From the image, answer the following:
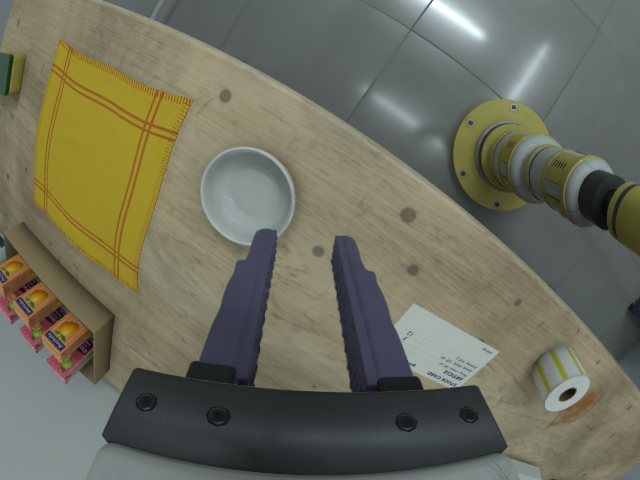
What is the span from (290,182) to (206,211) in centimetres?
8.2

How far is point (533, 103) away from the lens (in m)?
0.888

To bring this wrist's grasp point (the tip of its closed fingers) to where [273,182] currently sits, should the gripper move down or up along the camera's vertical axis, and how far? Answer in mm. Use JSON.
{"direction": "up", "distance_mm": 52}

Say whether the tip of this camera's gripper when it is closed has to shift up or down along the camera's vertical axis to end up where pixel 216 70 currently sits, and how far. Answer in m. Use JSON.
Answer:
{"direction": "up", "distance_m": 0.153}

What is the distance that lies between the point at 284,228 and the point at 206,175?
80 millimetres

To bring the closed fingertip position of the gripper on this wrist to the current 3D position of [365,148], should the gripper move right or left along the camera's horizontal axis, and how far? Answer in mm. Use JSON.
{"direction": "right", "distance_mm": 45}

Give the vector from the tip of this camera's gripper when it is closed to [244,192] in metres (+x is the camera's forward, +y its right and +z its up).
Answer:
(0.097, -0.058, 0.045)

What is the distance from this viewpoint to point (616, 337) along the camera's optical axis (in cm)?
115.4

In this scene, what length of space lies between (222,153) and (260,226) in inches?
2.90

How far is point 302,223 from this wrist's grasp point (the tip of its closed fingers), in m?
0.109

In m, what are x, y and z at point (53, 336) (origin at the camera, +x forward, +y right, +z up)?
(0.325, -0.400, -0.145)

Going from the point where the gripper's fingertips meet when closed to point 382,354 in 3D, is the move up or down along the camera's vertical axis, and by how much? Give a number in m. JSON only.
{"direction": "down", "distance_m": 0.030}

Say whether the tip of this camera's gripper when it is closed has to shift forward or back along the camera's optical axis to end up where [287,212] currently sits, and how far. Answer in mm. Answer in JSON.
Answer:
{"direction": "forward", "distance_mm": 88}

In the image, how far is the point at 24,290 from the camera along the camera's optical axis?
393mm

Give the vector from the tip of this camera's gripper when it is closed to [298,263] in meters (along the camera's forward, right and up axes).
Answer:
(0.124, -0.012, -0.019)

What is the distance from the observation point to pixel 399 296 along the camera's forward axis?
0.936 ft

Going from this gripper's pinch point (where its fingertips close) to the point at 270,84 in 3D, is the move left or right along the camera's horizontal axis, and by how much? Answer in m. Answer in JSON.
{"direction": "left", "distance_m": 0.033}

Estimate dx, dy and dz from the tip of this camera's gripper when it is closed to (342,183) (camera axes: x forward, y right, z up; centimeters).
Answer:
(8.6, 2.7, 5.1)

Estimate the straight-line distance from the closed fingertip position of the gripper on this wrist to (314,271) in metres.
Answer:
0.127

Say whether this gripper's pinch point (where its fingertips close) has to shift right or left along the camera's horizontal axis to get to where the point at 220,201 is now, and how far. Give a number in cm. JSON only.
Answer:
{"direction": "left", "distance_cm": 8.1}
